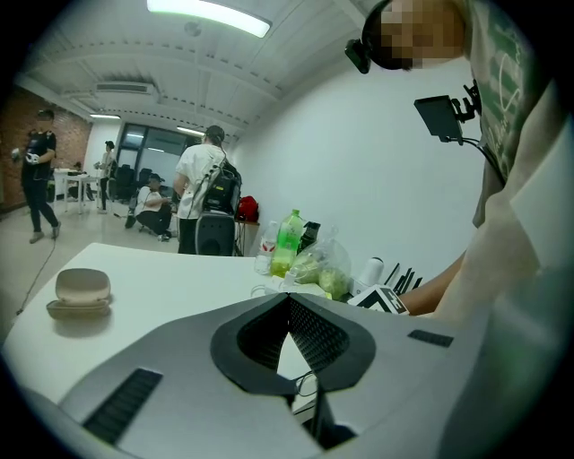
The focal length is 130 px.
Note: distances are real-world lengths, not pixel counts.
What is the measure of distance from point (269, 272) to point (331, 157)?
881mm

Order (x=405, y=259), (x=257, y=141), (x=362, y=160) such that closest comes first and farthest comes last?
1. (x=405, y=259)
2. (x=362, y=160)
3. (x=257, y=141)

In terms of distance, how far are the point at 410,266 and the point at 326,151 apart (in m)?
0.932

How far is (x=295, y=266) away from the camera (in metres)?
0.516

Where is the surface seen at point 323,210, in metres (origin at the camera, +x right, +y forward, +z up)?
(0.250, 0.925, 0.128)

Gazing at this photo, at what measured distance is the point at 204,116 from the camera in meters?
2.488

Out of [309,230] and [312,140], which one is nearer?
[309,230]

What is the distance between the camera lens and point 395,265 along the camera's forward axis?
52.7 centimetres

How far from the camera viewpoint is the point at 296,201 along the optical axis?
3.830ft

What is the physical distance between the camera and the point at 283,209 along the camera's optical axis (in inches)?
50.83

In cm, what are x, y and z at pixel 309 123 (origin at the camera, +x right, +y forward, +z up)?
(22.1, 113.4, 103.5)

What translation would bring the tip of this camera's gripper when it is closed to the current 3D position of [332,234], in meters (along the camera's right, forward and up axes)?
(0.157, 0.375, 0.032)

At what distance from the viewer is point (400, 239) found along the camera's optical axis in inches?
20.66

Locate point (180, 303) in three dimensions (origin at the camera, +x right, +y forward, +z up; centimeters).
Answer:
(-28.9, 28.7, -20.4)

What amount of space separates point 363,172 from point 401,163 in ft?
0.710

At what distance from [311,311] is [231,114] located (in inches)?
156.07

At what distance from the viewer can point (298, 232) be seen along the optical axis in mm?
533

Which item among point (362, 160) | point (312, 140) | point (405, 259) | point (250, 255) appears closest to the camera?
point (405, 259)

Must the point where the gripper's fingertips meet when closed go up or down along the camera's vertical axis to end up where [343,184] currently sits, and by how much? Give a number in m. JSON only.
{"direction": "up", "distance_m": 0.337}

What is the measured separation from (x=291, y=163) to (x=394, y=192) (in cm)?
98.7

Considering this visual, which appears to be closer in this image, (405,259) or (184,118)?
(405,259)

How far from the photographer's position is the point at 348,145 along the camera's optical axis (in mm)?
793

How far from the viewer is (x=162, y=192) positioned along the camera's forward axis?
3202 mm

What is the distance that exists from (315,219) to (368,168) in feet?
1.579

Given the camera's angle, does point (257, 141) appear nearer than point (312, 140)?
No

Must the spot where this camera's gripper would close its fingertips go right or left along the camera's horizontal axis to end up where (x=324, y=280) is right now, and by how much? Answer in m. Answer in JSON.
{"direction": "right", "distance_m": 0.134}

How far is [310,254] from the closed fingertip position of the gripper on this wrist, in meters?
0.419
